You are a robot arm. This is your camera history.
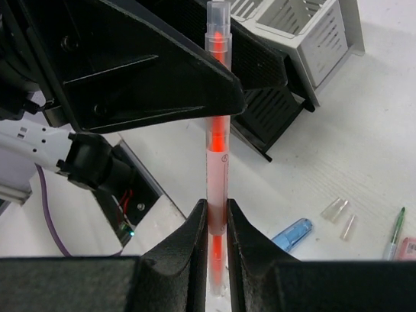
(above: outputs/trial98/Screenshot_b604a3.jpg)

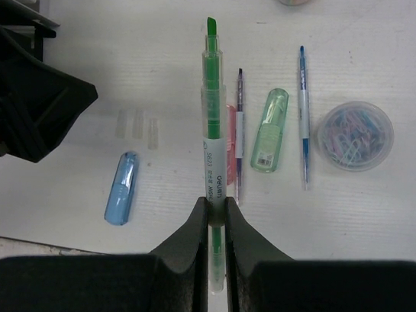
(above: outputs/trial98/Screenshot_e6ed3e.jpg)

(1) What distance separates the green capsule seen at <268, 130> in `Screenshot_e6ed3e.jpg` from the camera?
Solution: The depth is 0.303 m.
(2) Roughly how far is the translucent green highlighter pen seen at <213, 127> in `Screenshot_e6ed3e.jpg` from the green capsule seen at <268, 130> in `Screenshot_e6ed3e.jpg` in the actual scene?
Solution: It comes to 0.190 m.
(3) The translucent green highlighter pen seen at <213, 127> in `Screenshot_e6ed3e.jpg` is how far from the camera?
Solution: Estimated at 0.124 m.
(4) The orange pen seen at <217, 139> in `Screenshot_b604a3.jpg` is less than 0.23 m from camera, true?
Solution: yes
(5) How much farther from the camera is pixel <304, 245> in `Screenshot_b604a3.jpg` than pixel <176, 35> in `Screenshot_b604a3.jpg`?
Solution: By about 0.270 m.
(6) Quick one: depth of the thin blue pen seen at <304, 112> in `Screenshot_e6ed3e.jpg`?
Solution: It's about 0.298 m away.
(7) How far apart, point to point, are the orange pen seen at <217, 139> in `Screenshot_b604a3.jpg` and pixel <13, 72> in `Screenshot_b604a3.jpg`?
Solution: approx 0.151 m
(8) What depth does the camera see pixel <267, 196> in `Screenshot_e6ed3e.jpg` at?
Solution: That's 0.317 m.
